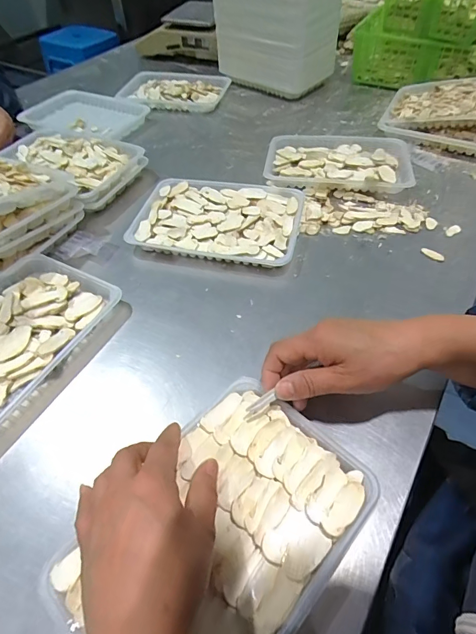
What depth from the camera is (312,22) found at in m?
0.74

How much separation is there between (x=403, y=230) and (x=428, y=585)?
1.435 feet

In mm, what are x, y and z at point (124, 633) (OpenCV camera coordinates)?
(-55, 153, 184)

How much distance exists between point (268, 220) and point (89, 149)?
13.61 inches

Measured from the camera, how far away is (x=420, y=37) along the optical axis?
78.3 cm

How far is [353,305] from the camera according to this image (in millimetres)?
468

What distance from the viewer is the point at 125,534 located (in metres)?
0.22

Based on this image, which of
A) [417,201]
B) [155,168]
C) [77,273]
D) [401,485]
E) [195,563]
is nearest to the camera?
[195,563]

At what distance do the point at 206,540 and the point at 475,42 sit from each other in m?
0.99

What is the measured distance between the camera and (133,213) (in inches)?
24.21

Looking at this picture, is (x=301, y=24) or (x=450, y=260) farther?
(x=301, y=24)

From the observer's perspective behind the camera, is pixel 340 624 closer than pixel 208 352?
Yes

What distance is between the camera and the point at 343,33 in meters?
1.08

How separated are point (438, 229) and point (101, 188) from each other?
20.21 inches

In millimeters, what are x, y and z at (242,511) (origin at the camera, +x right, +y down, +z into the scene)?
(4, 152, 298)

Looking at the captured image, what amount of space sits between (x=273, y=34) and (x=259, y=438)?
846mm

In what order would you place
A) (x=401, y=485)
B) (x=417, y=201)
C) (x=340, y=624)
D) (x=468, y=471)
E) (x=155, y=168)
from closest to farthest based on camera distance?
(x=340, y=624)
(x=401, y=485)
(x=468, y=471)
(x=417, y=201)
(x=155, y=168)

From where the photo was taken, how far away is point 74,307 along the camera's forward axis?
0.46m

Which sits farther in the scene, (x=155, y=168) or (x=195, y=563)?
(x=155, y=168)

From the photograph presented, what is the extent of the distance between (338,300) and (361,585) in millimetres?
292

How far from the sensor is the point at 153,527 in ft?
0.72

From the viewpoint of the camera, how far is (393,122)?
27.66 inches

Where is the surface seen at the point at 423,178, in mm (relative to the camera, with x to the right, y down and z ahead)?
(310, -233, 638)
